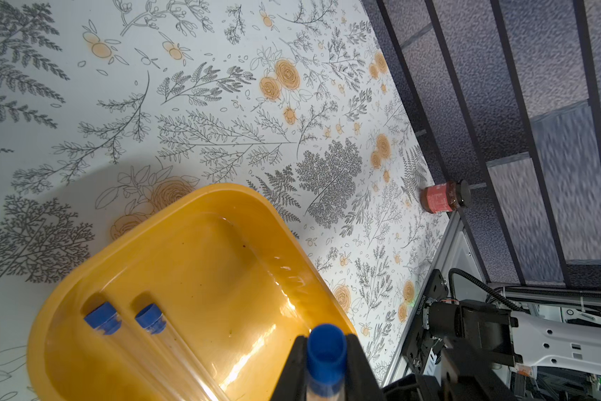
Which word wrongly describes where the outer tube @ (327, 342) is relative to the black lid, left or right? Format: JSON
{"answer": "right"}
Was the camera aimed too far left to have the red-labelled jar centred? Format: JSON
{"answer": "yes"}
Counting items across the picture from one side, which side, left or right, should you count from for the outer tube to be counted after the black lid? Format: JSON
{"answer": "right"}
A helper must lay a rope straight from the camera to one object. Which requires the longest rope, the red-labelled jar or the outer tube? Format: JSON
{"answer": "the red-labelled jar"}
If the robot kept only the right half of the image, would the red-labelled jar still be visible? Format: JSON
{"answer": "yes"}
